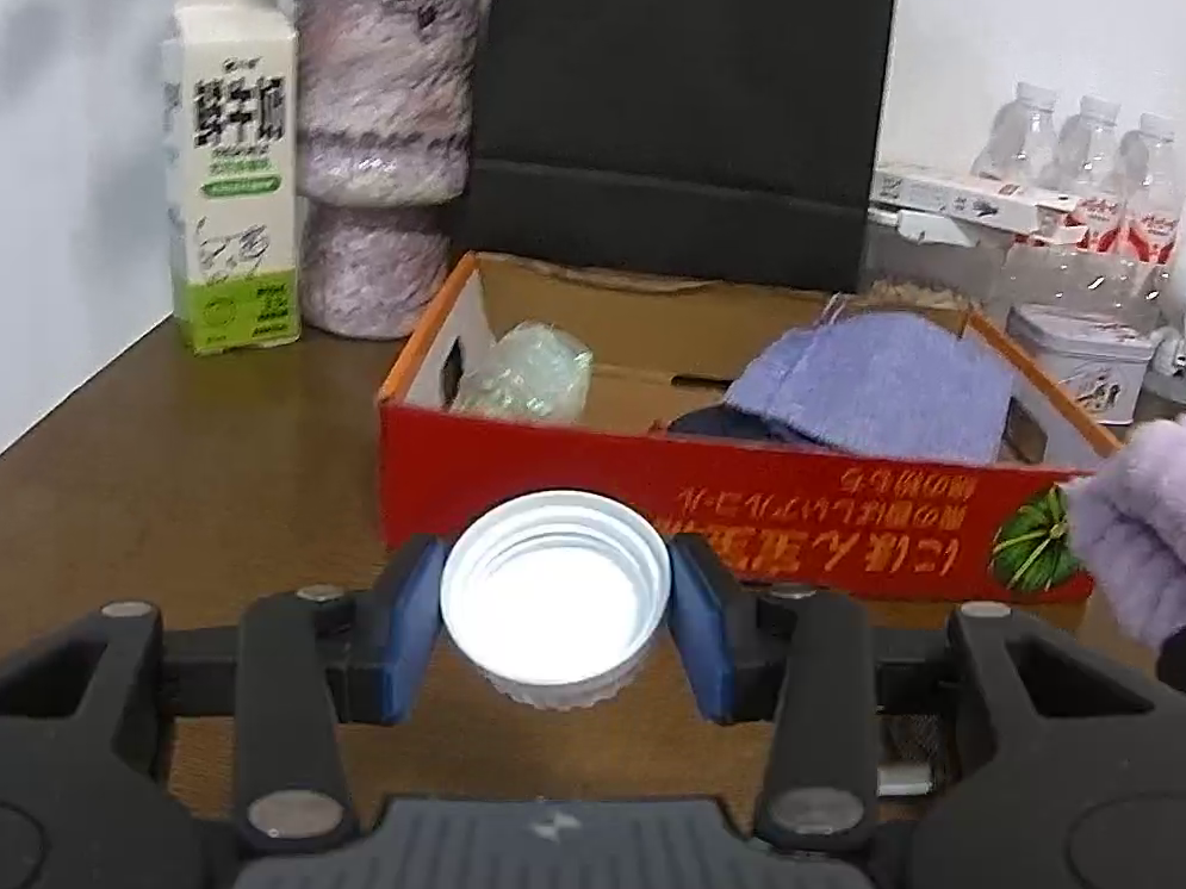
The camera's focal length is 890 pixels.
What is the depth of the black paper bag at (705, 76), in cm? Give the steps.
Physical size ~ 24.8 cm
Endpoints: (482, 47), (881, 99)
Size in pixels = sqrt((881 - 482)**2 + (99 - 47)**2) = 402 px
Distance = focal length * physical size / size in pixels = 890 * 24.8 / 402 = 54.9 cm
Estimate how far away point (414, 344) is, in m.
0.388
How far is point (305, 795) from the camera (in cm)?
6.2
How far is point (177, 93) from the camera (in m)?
0.485
